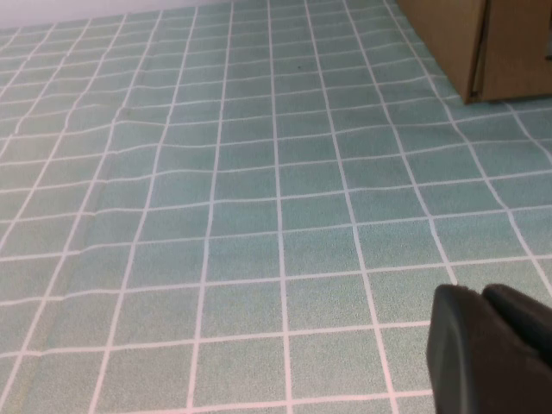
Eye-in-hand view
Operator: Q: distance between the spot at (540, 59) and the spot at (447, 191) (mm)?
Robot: Around 142 millimetres.
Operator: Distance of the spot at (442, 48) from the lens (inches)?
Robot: Roughly 18 inches from the viewpoint.
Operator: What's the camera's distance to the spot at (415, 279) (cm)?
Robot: Estimated at 29 centimetres.
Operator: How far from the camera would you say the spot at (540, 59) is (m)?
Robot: It's roughly 0.40 metres from the lens.
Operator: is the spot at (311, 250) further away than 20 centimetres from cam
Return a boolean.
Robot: true
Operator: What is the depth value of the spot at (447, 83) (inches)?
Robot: Somewhere near 18 inches.
